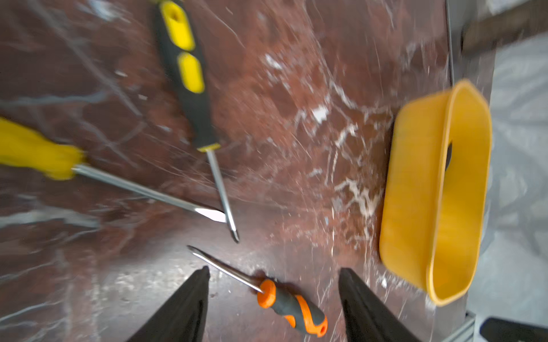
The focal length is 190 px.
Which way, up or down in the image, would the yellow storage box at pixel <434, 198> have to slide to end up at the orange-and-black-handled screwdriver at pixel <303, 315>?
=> down
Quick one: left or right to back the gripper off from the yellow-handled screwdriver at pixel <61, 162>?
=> right
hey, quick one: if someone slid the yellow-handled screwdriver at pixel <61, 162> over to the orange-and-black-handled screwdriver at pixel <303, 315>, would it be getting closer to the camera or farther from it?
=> farther
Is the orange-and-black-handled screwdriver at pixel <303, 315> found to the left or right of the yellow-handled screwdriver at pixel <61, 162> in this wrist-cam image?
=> right
